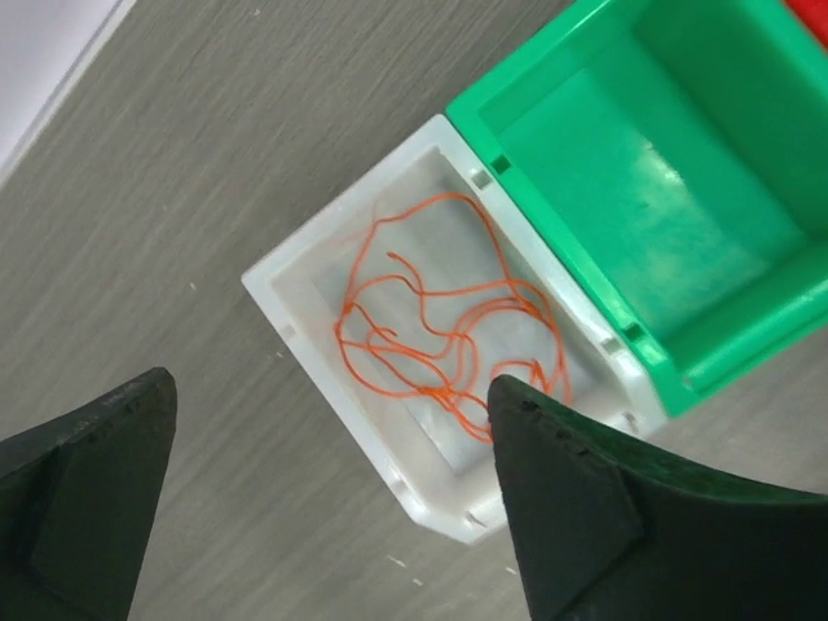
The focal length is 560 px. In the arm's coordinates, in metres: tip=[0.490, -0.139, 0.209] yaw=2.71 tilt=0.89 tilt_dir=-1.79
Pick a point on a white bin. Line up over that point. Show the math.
White bin: at (436, 466)
Going straight down, the gripper lands at: (414, 340)
Offset right in the image ≈ 0.015 m
Offset up in the image ≈ -0.066 m
Image right, in the arm's axes = (cos(yaw), sin(yaw)) = (cos(2.71), sin(2.71)) = (-0.908, 0.418)
Image up, in the arm's axes = (-sin(yaw), cos(yaw)) = (-0.418, -0.908)
Move = offset right · image right + offset up · image up = 0.015 · (-0.908, 0.418) + (-0.066) · (-0.418, -0.908) = (0.014, 0.066) m
New position = tip + move = (0.490, -0.139) + (0.014, 0.066) = (0.504, -0.073) m
Distance to move = √(0.014² + 0.066²) = 0.067 m
Lined up before moving (within 0.02 m)? 0.067 ≥ 0.02, so no
